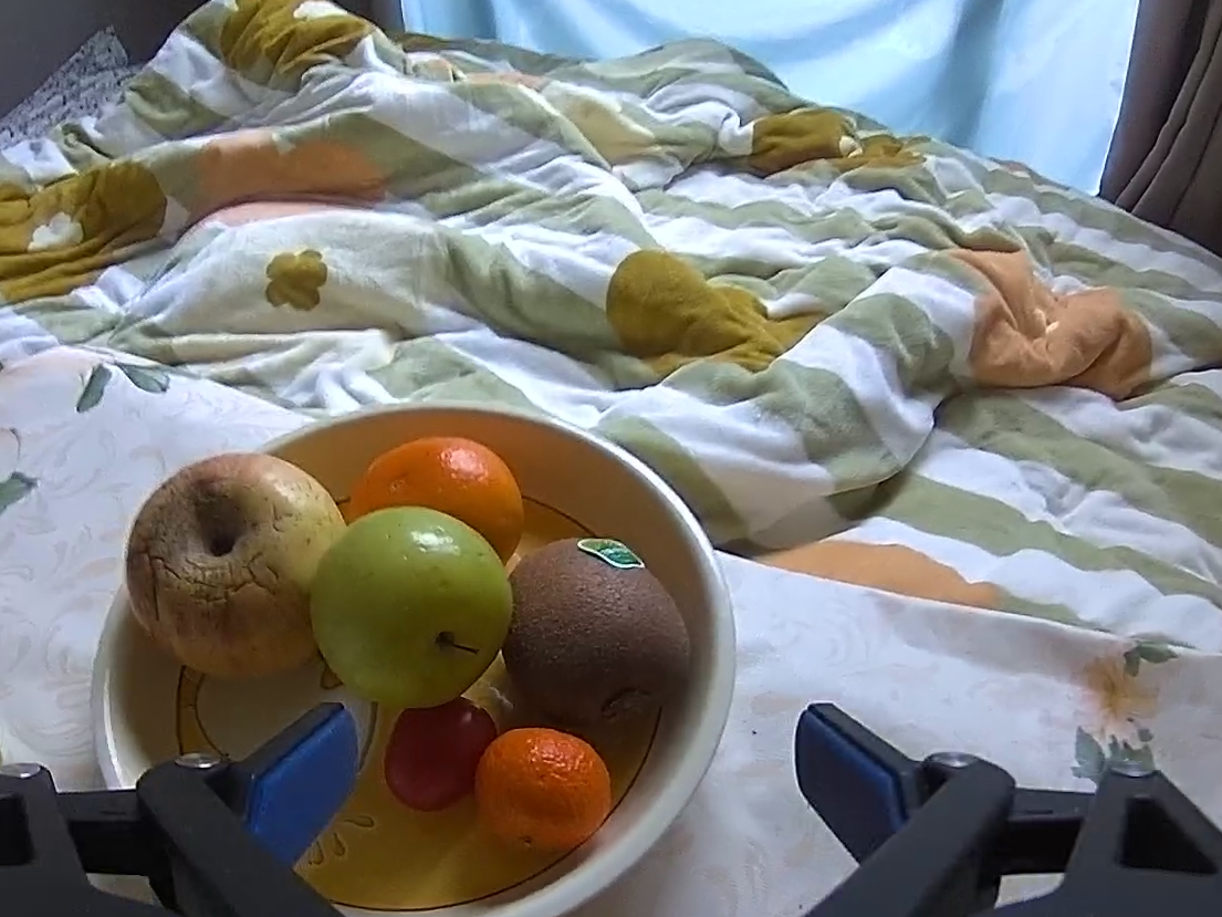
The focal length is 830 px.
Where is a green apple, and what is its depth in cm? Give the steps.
Position in the image: (408, 596)
Edge pixels: (369, 699), (449, 517)
Span in the image = sqrt((449 - 369)**2 + (699 - 517)**2) = 199 px
Real span ~ 5.1 cm
Depth = focal length * real span / span in the image = 830 * 5.1 / 199 = 21.3 cm
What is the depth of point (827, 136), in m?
0.909
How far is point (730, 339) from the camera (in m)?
0.609
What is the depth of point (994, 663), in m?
0.260
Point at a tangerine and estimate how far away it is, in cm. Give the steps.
Position in the image: (458, 477)
Edge pixels: (367, 468), (523, 508)
Span in the image = sqrt((523 - 367)**2 + (508 - 468)**2) = 161 px
Real span ~ 5.1 cm
Depth = focal length * real span / span in the image = 830 * 5.1 / 161 = 26.3 cm
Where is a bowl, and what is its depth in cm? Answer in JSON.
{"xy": [408, 876], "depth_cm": 20.8}
